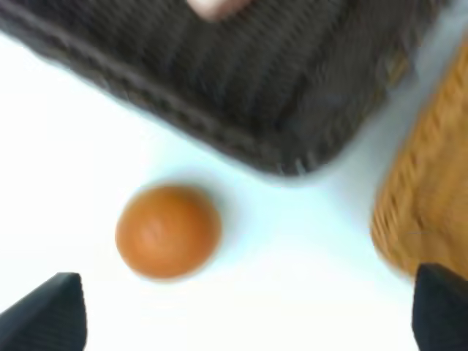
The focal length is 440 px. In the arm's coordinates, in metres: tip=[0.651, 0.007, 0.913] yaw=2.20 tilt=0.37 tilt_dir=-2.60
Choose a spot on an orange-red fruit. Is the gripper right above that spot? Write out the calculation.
Orange-red fruit: pixel (168, 233)
Going straight down, the gripper lands at: (230, 216)
Offset right in the picture ≈ -0.038 m
Offset up in the picture ≈ -0.005 m
Picture right, in the arm's axes = (cos(yaw), sin(yaw)) = (cos(2.20), sin(2.20)) = (-0.589, 0.808)
Picture up, in the arm's axes = (-sin(yaw), cos(yaw)) = (-0.808, -0.589)
Move = offset right * picture right + offset up * picture up = -0.038 * (-0.589, 0.808) + (-0.005) * (-0.808, -0.589) = (0.026, -0.028) m
Target = tip + move = (0.651, 0.007) + (0.026, -0.028) = (0.677, -0.021) m
Distance to move = sqrt(0.026^2 + (-0.028)^2) = 0.038 m
Lined up (within 0.02 m)? 0.038 >= 0.02, so no
